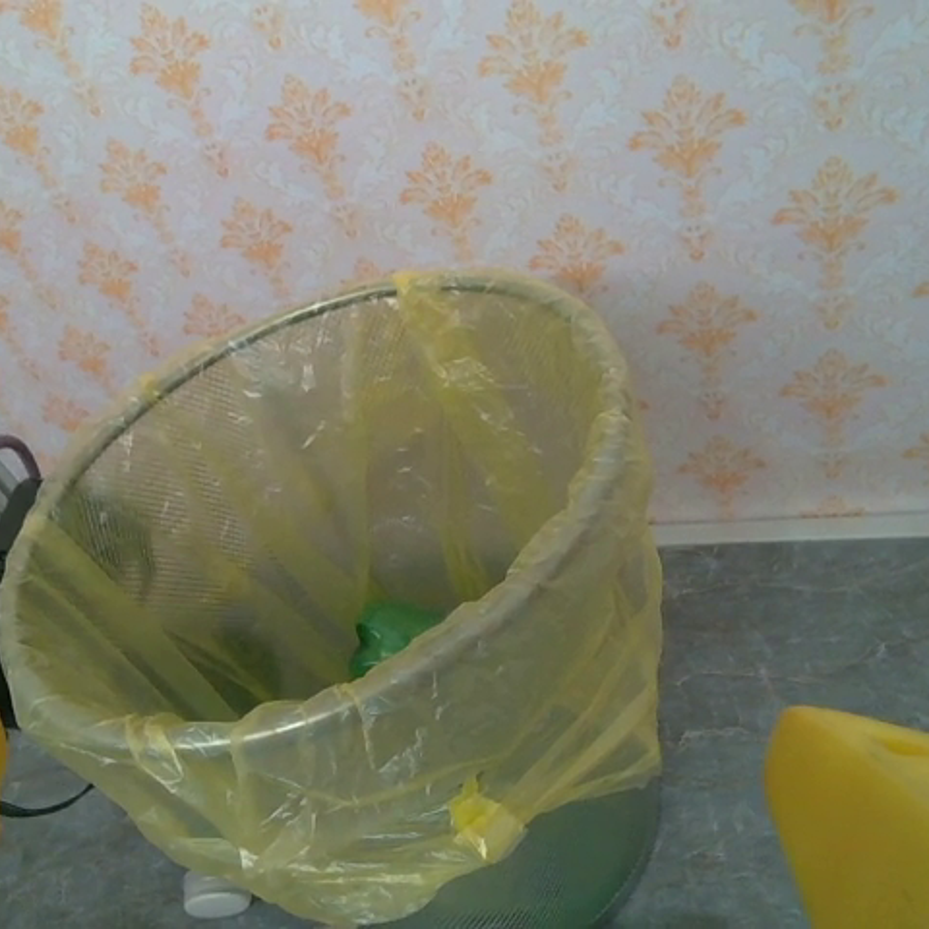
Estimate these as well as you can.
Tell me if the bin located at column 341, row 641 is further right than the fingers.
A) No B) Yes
A) No
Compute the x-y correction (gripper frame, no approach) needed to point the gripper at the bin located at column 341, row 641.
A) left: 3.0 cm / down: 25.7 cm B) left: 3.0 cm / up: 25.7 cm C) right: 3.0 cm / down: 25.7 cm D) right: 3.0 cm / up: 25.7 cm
A) left: 3.0 cm / down: 25.7 cm
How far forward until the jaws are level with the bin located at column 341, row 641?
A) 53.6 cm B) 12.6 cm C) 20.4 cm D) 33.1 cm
D) 33.1 cm
